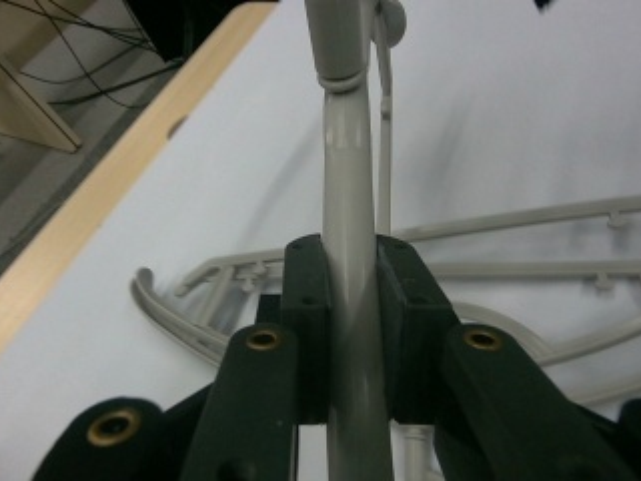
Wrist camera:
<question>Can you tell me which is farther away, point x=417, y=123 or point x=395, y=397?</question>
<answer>Point x=417, y=123</answer>
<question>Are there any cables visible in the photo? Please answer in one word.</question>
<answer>Yes</answer>
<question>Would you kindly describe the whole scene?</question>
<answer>A dark gripper is closed around an upright grey rod above a white tabletop with a light wood-coloured edge. More grey pieces with straight and curved parts lie on the table behind it. Beyond the table's edge, some dark cables and a grey floor can be seen.</answer>
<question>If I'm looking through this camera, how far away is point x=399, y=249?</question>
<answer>About 106 millimeters</answer>
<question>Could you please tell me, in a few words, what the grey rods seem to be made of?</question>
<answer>Smooth, hard plastic</answer>
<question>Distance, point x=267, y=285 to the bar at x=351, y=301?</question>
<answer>About 237 millimeters</answer>
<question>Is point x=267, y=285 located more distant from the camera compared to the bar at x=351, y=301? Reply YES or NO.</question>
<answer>YES</answer>
